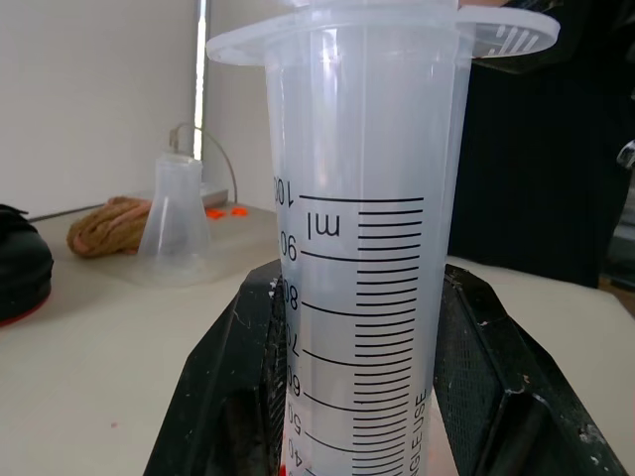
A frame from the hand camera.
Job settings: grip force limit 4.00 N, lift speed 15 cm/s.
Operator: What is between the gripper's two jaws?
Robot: A large plastic syringe
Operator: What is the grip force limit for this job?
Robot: The grip force limit is 4.00 N.
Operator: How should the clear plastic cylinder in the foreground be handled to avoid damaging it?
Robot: Hold it with a gentle, even squeeze so the thin plastic wall doesn't bend or slip.
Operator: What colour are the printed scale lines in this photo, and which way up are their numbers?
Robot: The scale lines are black, and their numbers are upside down.
Operator: Estimate the real-world distance between the spot at pixel (342, 403) and the barrel at (361, 277). Measure in meters. Tell me briefly.
Robot: Approximately 0.028 m.
